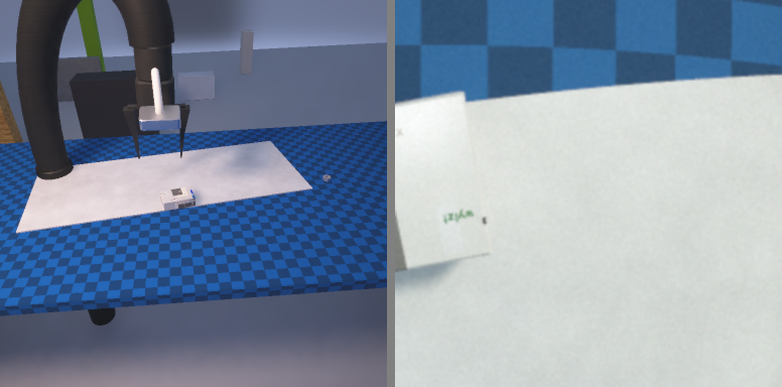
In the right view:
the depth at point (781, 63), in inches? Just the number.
8.5
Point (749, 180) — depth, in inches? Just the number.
8.6
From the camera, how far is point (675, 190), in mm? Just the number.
212
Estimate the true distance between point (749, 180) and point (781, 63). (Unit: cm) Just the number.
4.1
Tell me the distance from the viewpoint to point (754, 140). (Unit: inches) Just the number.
8.5
